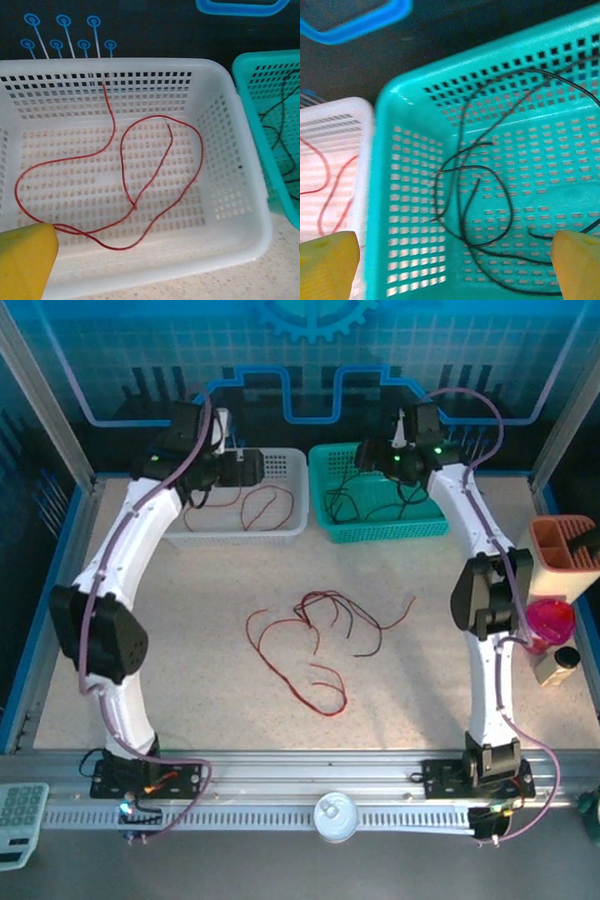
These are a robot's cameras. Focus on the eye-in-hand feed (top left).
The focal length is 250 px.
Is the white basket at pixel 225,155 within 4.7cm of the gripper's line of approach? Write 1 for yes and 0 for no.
0

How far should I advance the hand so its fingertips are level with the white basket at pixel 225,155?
9.1in

